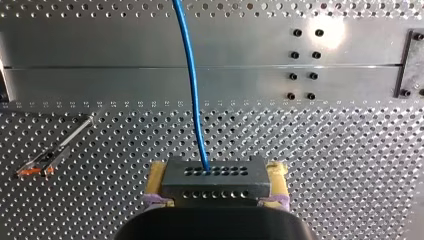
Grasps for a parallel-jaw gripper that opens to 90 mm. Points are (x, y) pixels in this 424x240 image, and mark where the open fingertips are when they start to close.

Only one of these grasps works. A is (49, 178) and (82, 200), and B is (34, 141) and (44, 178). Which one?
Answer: B

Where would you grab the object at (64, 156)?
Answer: [[28, 147], [63, 172]]

